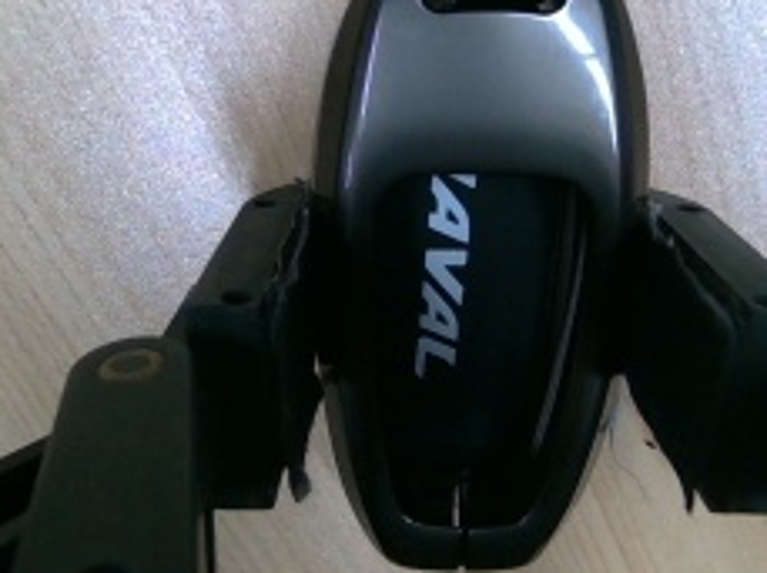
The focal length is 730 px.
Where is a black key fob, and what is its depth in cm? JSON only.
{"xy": [480, 152], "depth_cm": 7.9}
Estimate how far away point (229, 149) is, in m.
0.102
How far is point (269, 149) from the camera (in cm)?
10.3
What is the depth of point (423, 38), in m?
0.077
